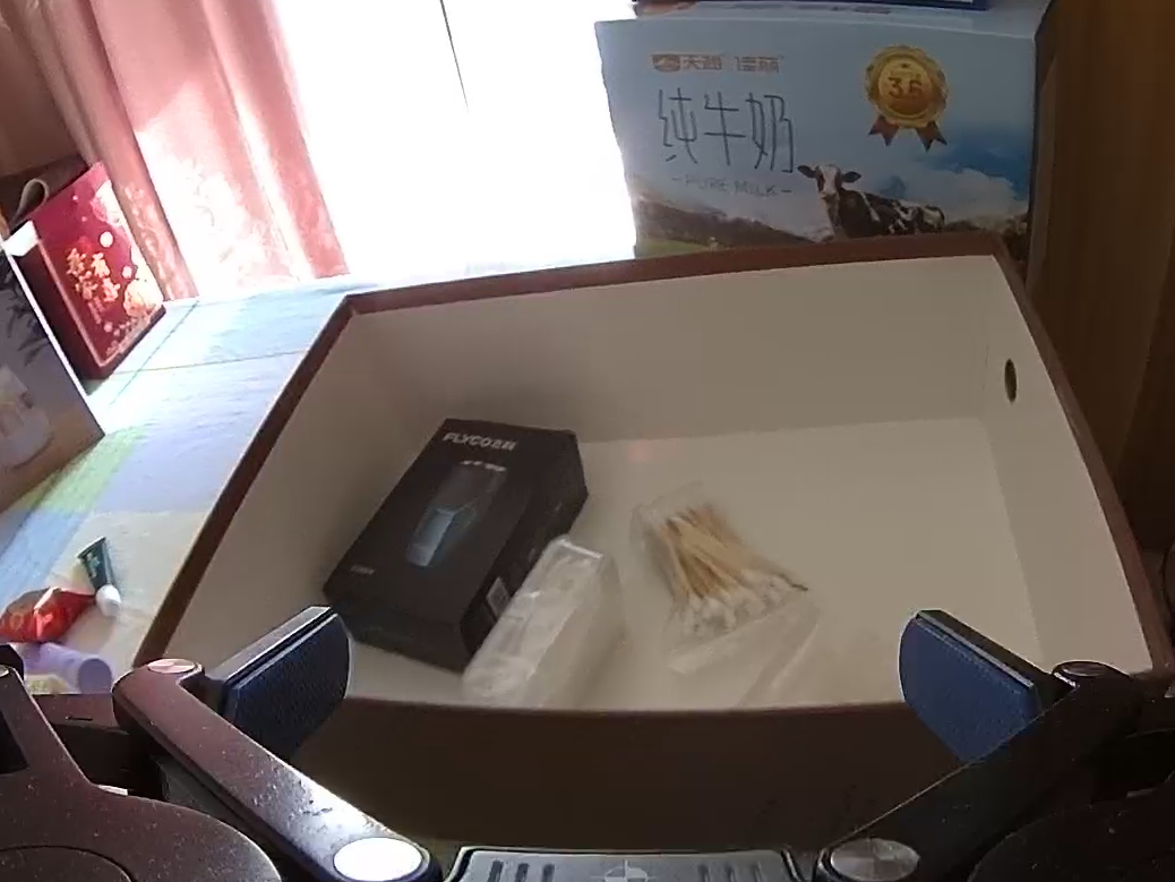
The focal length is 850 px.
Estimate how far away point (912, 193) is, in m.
0.453
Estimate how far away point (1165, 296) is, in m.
0.654
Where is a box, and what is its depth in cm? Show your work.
Location: (486, 496)
Opposite edges: (377, 646), (539, 429)
Apparent size = √((539 − 377)² + (646 − 429)²) = 271 px
Real size ≈ 13.7 cm
Depth = focal length × real size / apparent size = 850 × 13.7 / 271 = 43.0 cm
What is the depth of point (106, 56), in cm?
134.5
